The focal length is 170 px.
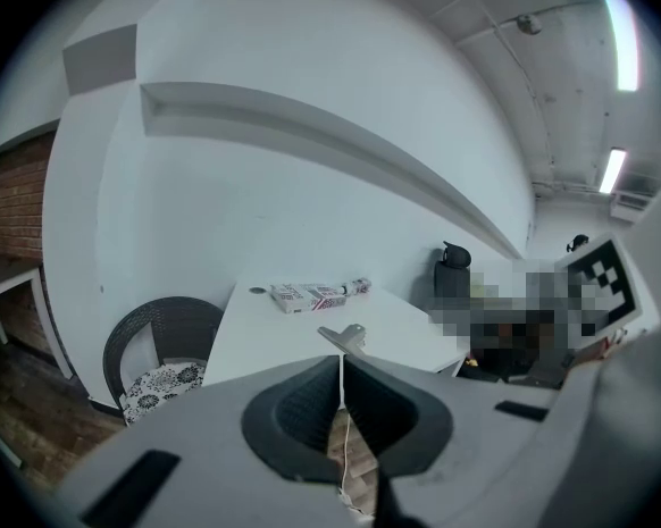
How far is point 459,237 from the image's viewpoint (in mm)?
1261

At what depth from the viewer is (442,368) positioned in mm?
368

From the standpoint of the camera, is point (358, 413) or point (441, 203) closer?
point (358, 413)

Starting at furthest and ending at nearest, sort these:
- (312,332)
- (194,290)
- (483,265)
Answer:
1. (483,265)
2. (194,290)
3. (312,332)

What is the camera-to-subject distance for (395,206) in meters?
0.93

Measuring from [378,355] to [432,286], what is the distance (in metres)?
1.09

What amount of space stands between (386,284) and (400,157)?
2.390 feet

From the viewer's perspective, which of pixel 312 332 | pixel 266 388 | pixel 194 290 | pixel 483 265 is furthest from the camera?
pixel 483 265

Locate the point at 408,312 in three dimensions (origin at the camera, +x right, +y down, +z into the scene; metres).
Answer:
(0.349, 0.220, 0.711)

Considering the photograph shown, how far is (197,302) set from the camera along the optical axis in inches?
24.42

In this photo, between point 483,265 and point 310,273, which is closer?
point 310,273

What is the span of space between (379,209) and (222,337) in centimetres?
89.0

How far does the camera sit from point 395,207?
3.048 feet

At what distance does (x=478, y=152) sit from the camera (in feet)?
3.14

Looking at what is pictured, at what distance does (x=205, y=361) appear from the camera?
23.81 inches

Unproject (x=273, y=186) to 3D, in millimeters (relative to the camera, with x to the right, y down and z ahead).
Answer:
(-242, -325, 672)

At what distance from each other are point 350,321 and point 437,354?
0.29 m

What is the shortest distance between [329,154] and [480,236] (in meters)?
1.77

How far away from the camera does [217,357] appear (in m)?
0.28

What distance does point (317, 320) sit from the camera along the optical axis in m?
0.52

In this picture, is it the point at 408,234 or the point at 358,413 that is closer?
the point at 358,413

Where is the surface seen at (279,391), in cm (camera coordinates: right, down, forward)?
(-2.2, 5.5, 6.2)

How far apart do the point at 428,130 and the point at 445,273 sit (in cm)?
88.8
